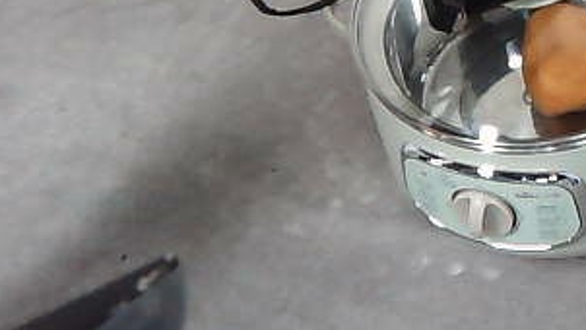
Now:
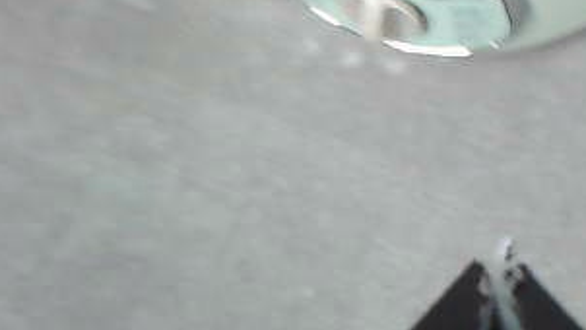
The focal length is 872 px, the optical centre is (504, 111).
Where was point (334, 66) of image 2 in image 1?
[443, 275]
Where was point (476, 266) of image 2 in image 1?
on the gripper
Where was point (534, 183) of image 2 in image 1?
out of view
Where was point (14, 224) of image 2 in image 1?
out of view
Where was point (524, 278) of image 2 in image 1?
on the gripper
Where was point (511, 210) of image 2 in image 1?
out of view
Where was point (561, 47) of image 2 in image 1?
out of view
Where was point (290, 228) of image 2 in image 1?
out of view
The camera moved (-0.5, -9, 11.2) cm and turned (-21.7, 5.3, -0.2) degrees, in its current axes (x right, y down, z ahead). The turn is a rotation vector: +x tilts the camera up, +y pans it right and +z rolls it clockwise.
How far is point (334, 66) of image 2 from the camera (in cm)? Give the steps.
Match in image 1: (443, 275)
Lens distortion: small
With the camera's turn undone = (443, 275) rotated by (21.7, -5.3, 0.2) degrees = (360, -60)
Shift in y = -60 - 66 = -126 px
Pixels from centre = -60 - 111 = -171 px
Depth = (focal length * move down - pixels from centre * move ahead) / shift = (872 * (-9) - (-171) * 11.2) / (-126) = (-7848 - (-1915.2)) / (-126) = -5932.8 / (-126) = 47.1 cm
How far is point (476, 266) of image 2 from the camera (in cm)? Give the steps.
Match in image 1: it moves with the camera, so can't triangulate
Estimated depth ~ 13.2 cm
